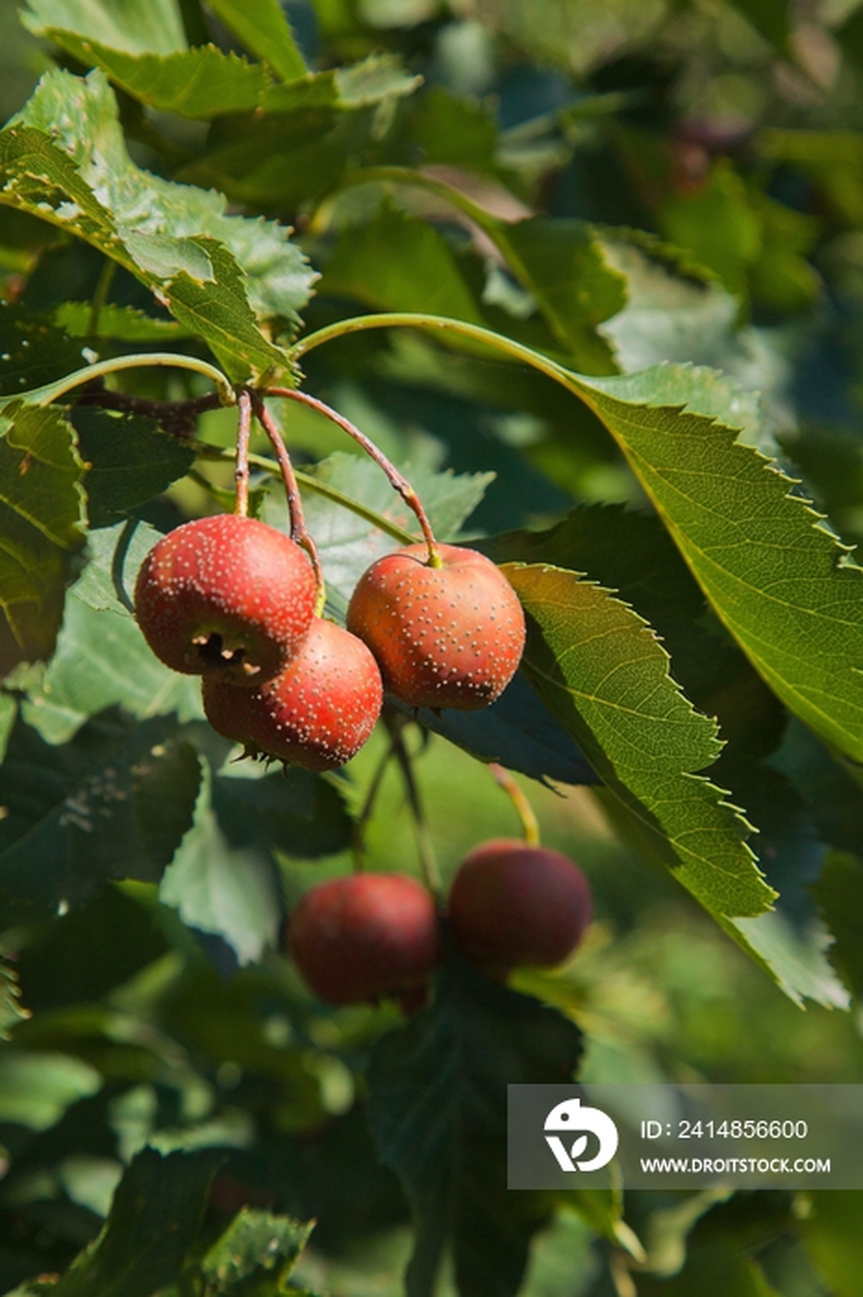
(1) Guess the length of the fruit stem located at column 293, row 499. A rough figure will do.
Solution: 2cm
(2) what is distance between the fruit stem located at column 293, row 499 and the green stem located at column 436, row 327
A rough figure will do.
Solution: 3cm
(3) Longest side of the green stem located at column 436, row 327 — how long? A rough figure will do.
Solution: 3cm
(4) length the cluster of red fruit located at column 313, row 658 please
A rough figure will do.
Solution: 4cm
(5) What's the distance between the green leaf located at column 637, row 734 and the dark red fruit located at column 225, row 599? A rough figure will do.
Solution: 5cm
